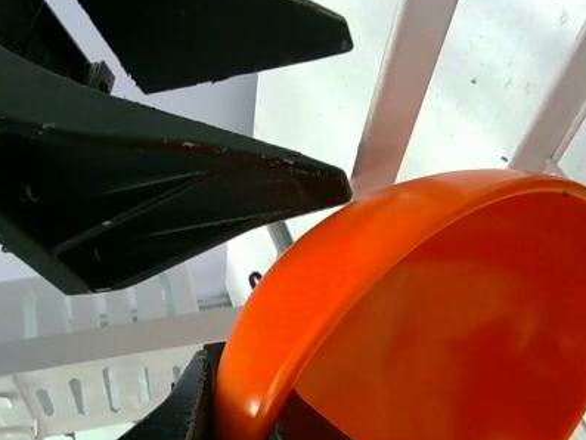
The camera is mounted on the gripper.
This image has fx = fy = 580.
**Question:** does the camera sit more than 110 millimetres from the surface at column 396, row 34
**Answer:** yes

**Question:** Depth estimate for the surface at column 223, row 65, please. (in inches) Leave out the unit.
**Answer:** 7.9

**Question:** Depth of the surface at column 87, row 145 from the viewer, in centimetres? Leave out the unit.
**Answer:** 12.5

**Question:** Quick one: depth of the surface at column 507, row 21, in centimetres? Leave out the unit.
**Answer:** 26.4

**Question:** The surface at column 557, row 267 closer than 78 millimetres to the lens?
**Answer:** no

